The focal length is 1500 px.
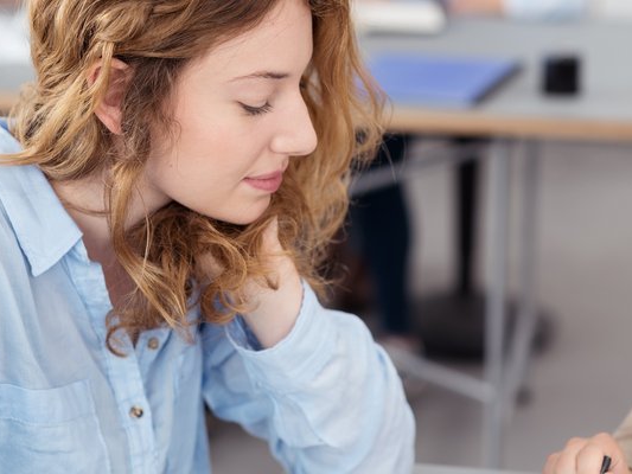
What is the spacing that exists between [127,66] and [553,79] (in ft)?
4.57

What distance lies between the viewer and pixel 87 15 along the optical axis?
1009 millimetres

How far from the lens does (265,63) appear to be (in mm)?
1026

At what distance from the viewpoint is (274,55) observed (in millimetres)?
1029

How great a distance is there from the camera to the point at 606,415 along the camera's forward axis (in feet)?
9.14

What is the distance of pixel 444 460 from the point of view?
260cm

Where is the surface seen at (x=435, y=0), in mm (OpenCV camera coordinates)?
(255, -504, 3179)

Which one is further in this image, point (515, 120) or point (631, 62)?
point (631, 62)

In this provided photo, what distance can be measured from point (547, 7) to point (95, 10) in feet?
7.32

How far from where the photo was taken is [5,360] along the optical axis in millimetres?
1046

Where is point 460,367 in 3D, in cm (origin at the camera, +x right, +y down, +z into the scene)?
(29, 27, 303)

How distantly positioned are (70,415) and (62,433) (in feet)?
0.05

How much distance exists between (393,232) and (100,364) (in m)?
1.87

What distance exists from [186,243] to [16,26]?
1.78 metres

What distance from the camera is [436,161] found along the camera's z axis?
2.62 m

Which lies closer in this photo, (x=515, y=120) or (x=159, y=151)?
(x=159, y=151)

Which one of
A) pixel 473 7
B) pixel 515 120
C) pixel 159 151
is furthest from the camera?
pixel 473 7

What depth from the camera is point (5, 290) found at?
3.35ft

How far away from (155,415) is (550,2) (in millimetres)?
2158

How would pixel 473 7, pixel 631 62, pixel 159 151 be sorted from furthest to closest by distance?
pixel 473 7, pixel 631 62, pixel 159 151

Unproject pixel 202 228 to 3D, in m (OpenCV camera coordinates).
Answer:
(-0.09, -0.01, 1.13)

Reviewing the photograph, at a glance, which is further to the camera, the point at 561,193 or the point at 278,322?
the point at 561,193

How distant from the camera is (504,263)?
97.5 inches
